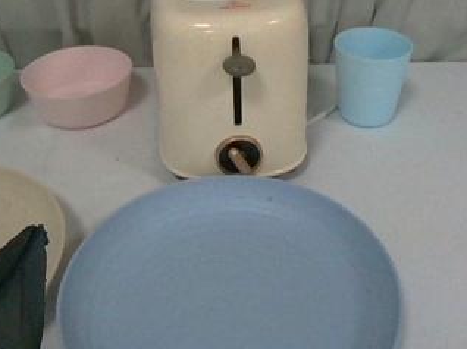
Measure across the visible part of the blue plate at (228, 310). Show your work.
True size: about 22.2 cm
Edge pixels: (58, 309), (400, 309)
Size in the image = 400 - 58 = 342 px
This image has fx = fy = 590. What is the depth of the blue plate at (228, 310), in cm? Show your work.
Depth = focal length * true size / size in the image = 590 * 22.2 / 342 = 38.3 cm
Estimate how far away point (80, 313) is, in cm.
38.7
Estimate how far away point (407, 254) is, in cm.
44.7
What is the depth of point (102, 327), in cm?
38.6
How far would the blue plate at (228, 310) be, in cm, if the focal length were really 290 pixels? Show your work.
Depth = focal length * true size / size in the image = 290 * 22.2 / 342 = 18.8 cm
